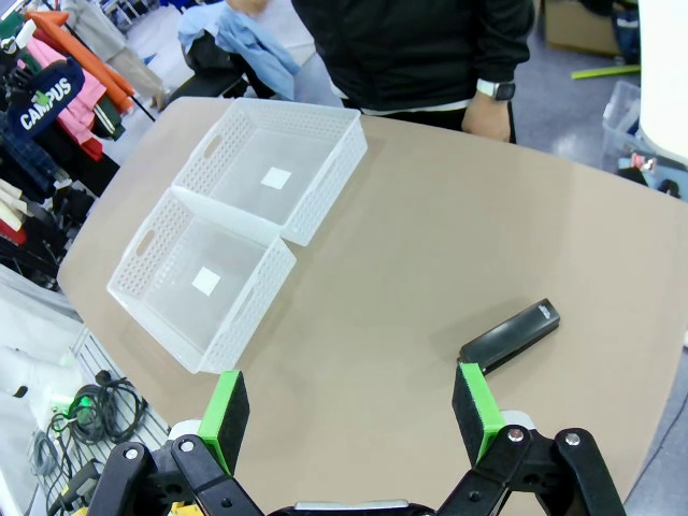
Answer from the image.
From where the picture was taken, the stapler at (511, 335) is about 36 centimeters away.
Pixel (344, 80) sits 69 centimeters from the camera.
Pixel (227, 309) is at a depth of 56 centimeters.
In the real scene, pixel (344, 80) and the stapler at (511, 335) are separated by 56 centimeters, point to point.
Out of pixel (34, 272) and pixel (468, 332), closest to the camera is pixel (468, 332).
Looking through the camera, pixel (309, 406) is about 45 centimeters away.
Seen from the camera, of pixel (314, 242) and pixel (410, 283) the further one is pixel (314, 242).
